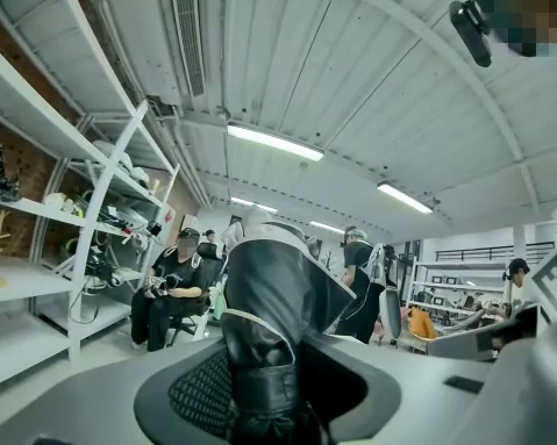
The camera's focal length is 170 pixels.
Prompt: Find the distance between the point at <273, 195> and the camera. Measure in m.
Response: Depth: 4.31 metres.

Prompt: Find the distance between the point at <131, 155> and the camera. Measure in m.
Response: Depth: 1.57 metres.

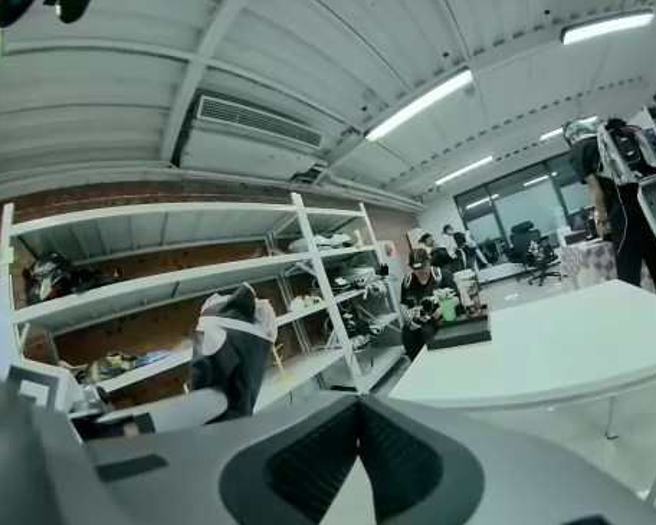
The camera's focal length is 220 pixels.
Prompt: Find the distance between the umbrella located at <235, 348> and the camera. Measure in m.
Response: Depth: 0.18 metres.

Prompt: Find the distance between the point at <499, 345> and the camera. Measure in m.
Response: Depth: 0.47 metres.

